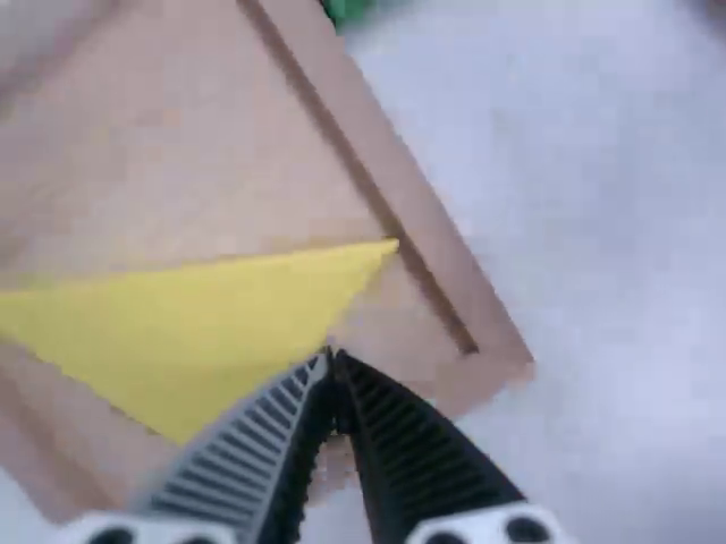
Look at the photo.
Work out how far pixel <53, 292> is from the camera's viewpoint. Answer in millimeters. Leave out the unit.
120

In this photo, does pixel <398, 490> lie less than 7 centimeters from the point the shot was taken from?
No.

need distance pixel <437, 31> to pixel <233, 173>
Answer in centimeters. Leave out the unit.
5.4

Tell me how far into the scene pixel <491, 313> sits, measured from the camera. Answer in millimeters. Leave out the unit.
121

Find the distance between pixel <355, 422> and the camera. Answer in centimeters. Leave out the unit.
10.8

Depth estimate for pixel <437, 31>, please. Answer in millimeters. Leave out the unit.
111

